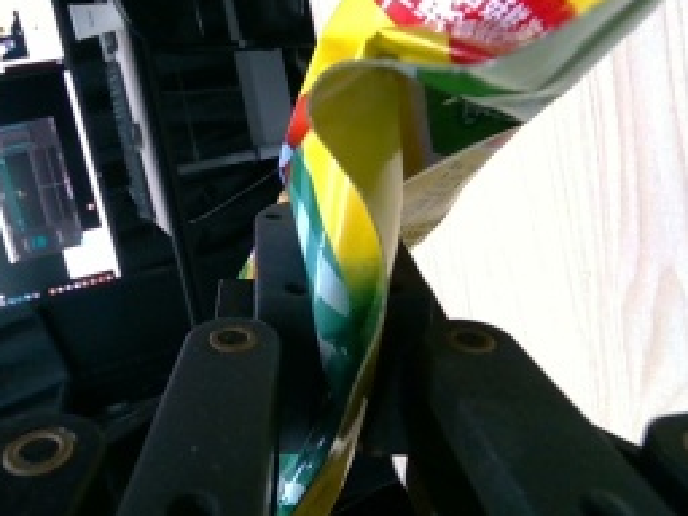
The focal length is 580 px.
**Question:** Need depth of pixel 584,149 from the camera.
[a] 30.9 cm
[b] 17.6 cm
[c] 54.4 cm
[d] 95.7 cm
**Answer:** [a] 30.9 cm

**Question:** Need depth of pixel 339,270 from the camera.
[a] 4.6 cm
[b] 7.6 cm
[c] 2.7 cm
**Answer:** [b] 7.6 cm

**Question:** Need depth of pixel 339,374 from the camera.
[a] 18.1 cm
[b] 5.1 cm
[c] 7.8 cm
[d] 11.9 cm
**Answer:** [c] 7.8 cm

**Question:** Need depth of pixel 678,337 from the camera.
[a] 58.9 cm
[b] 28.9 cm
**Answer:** [b] 28.9 cm

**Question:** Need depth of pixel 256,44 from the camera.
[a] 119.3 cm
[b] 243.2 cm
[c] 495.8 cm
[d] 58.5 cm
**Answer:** [a] 119.3 cm

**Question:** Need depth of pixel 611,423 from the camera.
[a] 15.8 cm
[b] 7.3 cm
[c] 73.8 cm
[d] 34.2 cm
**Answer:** [d] 34.2 cm

